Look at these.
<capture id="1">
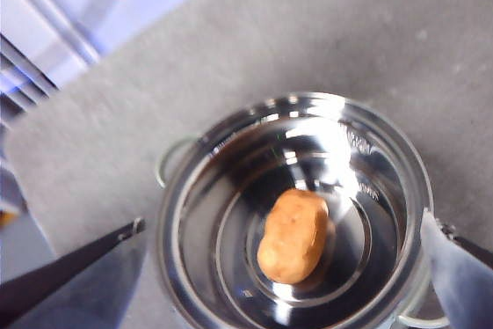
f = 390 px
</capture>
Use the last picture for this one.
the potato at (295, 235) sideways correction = Right: 0.6cm
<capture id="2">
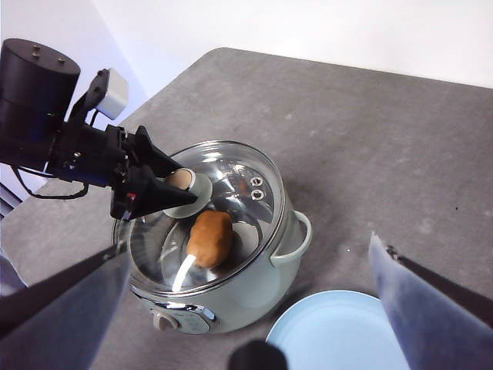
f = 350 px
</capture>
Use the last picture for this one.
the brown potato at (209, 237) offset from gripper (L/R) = Left: 5.8cm
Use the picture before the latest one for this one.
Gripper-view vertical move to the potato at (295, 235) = Down
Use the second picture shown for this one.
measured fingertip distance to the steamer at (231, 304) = 30.6cm
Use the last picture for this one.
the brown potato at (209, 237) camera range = 47.2cm
